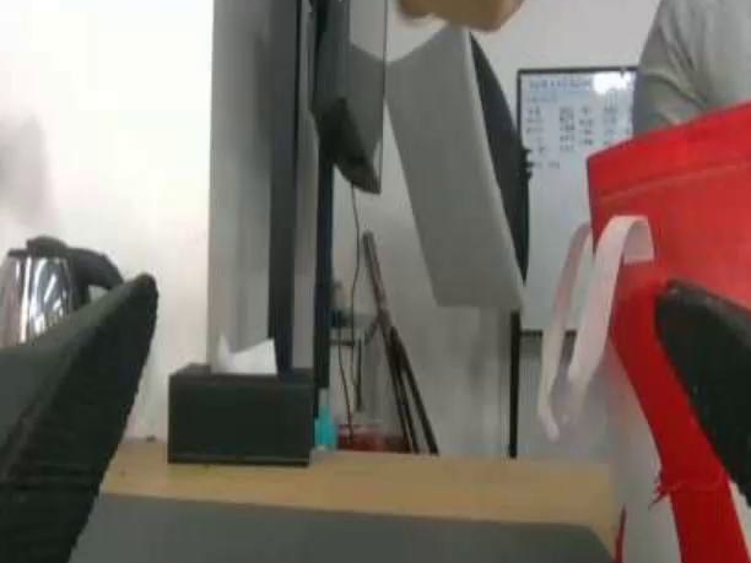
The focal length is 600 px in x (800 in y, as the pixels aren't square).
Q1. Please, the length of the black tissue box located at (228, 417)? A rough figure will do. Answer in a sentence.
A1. From one end to the other, the black tissue box located at (228, 417) is roughly 8in.

